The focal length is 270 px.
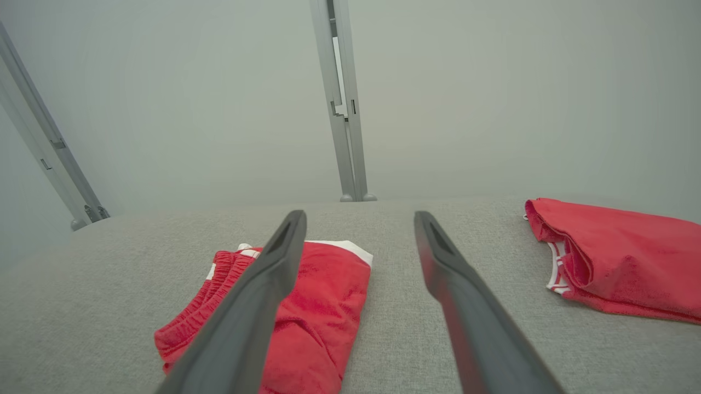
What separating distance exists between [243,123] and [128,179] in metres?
0.525

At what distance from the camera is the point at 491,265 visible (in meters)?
0.290

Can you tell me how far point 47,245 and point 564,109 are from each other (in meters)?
1.508

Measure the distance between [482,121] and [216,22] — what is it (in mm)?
686

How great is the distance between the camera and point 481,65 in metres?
0.588

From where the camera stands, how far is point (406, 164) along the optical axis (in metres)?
0.723

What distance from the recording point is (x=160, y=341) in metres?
0.205

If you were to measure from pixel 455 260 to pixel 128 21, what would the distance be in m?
0.979

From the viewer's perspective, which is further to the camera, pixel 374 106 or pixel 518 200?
pixel 374 106

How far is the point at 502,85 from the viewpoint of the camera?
1.959 ft

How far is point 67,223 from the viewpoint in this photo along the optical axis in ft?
2.875

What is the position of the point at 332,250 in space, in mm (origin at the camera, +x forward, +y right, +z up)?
(270, -16, -54)

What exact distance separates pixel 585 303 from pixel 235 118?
80.3 centimetres

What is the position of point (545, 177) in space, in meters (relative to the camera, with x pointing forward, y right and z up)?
(0.669, 0.491, 0.049)

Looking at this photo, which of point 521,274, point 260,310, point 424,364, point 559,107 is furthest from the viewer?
point 559,107

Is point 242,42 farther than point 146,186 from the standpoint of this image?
No

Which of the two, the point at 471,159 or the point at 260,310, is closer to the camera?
the point at 260,310

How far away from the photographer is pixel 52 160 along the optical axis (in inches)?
33.62

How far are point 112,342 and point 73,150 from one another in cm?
103.4

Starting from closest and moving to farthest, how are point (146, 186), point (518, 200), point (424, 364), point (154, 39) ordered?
point (424, 364) → point (518, 200) → point (154, 39) → point (146, 186)

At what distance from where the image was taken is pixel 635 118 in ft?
1.885

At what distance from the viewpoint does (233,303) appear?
6.7 cm

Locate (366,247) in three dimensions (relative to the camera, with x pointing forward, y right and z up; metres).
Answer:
(0.344, 0.022, -0.064)
